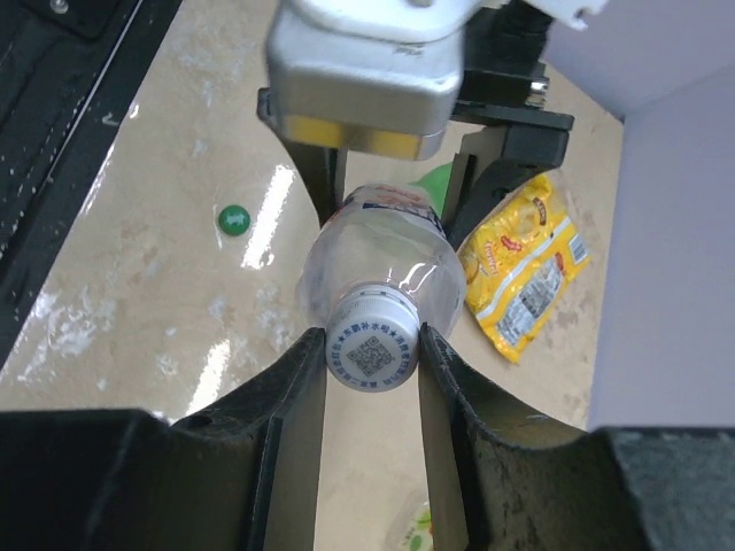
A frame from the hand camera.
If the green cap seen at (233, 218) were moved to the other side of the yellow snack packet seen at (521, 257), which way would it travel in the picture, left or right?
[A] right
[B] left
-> A
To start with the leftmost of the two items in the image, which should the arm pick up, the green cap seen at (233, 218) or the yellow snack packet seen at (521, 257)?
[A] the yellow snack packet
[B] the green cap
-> B
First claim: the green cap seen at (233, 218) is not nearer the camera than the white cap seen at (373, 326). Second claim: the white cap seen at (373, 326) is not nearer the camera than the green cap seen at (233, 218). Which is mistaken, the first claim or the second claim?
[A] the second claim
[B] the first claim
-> A
